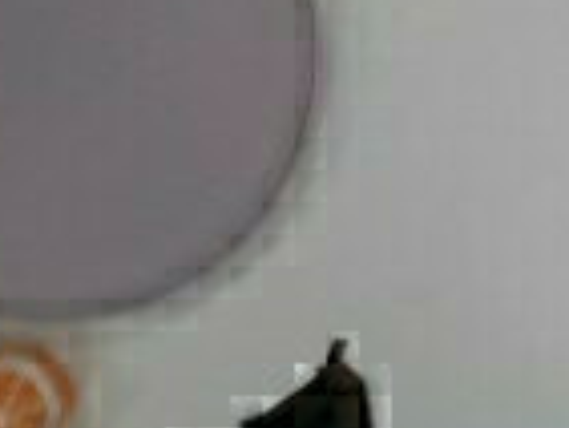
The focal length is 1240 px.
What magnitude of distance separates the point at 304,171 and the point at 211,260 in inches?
2.32

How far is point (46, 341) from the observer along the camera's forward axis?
561 mm

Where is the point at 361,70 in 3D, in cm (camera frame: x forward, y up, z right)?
(56.9, 6.6, 3.5)

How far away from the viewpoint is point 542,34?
57.3 cm

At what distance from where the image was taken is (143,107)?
55.3cm

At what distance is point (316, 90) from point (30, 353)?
0.175 m

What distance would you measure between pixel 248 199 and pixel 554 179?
0.465 ft

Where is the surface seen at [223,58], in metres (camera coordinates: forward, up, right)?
(0.554, 0.069, -0.027)

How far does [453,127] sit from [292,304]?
11.0cm

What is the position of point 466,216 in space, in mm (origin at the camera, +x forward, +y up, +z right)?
(571, -1, 83)

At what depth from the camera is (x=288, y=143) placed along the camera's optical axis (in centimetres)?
55.9

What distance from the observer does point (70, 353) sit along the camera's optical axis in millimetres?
563

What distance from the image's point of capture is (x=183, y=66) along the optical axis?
0.553 meters

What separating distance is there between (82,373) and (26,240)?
6.5 cm

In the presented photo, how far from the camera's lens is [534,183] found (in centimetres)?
57.2

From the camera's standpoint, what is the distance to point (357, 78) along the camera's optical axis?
56.9 cm

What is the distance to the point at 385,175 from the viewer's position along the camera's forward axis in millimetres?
570

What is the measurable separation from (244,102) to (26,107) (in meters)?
0.096
